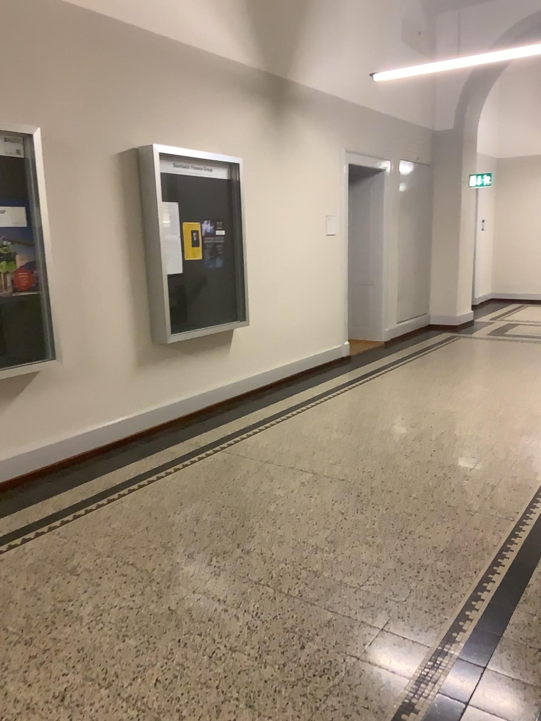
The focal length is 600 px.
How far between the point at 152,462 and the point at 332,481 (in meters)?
1.26

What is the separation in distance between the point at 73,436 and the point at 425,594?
2.61 meters

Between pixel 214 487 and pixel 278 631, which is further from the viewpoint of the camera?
pixel 214 487

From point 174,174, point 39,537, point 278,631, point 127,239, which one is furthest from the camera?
point 174,174

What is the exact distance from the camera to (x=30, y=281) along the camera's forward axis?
3.75m

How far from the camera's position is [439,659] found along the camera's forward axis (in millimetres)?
2141

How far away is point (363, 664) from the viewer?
2133mm

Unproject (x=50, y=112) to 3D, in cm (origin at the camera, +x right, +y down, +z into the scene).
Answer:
(-140, -154, 385)

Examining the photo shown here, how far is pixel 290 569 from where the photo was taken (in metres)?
2.77

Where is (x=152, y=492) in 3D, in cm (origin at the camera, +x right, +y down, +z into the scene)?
(-71, 85, 363)

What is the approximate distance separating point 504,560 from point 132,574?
1.70 metres

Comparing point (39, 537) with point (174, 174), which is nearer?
point (39, 537)

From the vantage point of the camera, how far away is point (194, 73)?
4.91m

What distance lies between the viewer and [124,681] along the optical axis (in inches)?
82.0

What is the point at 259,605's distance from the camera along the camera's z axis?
2494 mm

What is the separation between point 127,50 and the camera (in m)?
4.32

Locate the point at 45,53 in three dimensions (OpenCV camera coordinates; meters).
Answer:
(-1.41, -1.88, 3.78)

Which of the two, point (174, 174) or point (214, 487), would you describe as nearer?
point (214, 487)

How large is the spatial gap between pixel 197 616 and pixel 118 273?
2.75 m

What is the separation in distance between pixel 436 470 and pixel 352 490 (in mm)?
639

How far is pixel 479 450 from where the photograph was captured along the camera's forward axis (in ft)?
13.8

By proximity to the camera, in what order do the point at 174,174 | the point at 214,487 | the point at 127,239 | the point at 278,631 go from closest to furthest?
the point at 278,631 < the point at 214,487 < the point at 127,239 < the point at 174,174

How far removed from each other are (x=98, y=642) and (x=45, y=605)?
383mm
